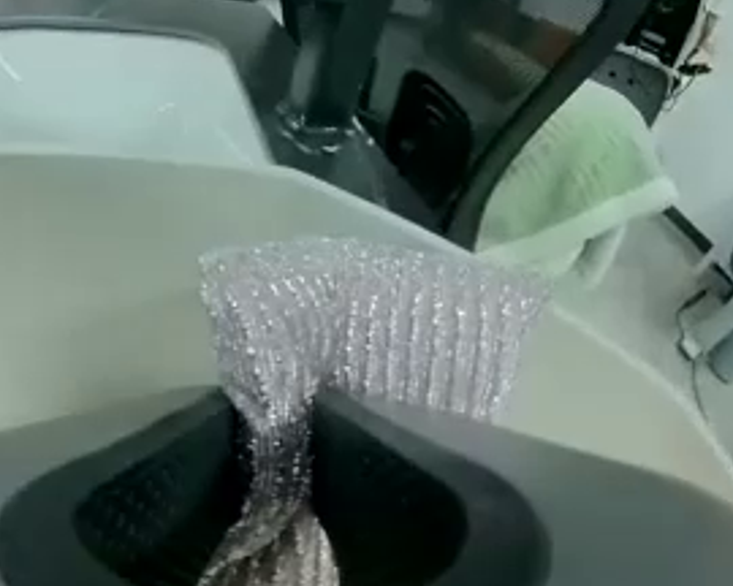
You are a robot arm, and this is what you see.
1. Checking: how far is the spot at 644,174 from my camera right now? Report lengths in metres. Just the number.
0.605
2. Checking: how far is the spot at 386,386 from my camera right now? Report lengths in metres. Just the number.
0.118
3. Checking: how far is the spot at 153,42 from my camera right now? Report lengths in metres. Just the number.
0.363
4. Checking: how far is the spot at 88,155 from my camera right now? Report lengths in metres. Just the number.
0.077
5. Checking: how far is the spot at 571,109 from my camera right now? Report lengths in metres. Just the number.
0.600
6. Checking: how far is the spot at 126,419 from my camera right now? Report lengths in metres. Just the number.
0.081
